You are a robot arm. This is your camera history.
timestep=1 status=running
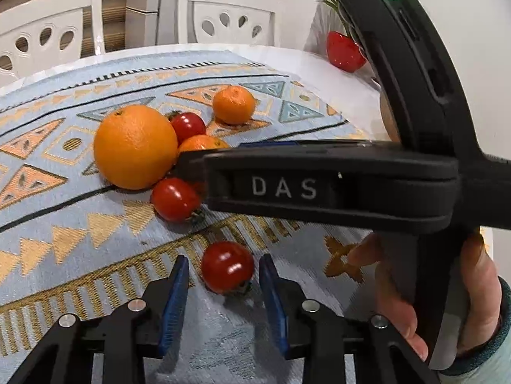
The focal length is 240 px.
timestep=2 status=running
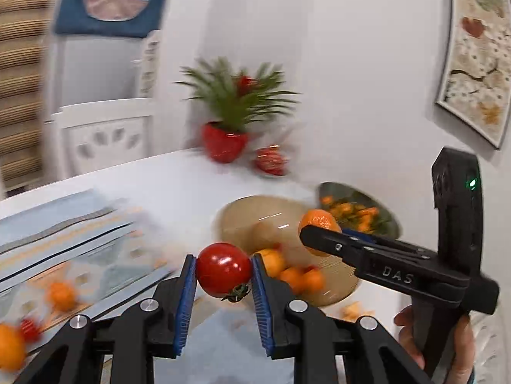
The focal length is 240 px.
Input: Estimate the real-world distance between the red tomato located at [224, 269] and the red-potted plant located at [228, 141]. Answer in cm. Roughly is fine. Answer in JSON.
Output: {"answer_cm": 65}
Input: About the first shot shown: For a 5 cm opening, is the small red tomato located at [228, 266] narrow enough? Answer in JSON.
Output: {"answer": true}
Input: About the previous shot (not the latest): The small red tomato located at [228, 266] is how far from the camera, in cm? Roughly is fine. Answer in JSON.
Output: {"answer_cm": 12}
